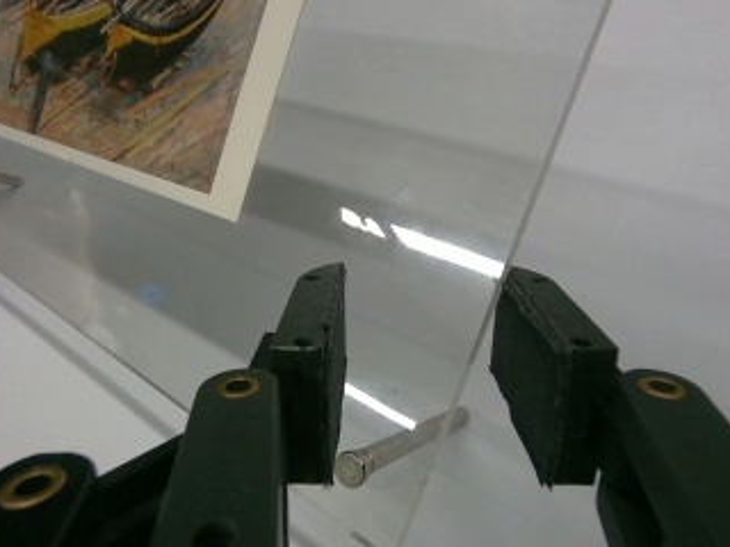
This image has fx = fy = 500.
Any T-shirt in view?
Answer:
Nope
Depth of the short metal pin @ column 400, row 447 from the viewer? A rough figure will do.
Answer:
16 cm
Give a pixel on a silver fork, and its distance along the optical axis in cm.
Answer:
I don't see the silver fork anywhere in the frame.
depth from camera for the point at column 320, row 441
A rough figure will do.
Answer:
7 cm
